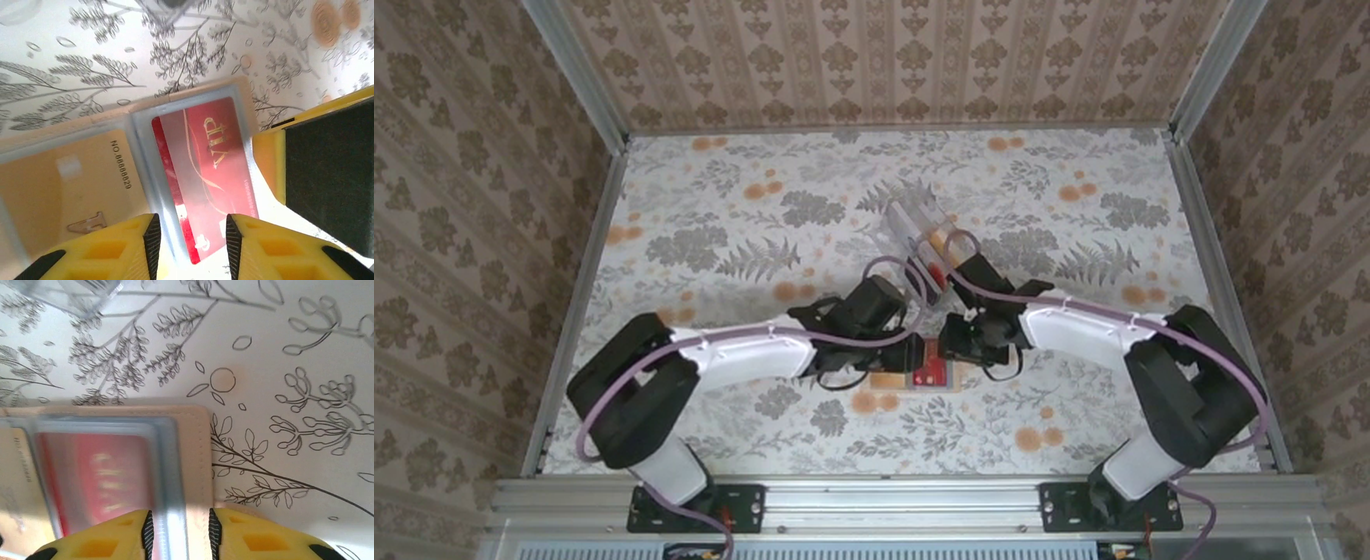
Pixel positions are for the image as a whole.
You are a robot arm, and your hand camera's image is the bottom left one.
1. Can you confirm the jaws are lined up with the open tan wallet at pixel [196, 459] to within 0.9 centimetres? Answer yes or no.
no
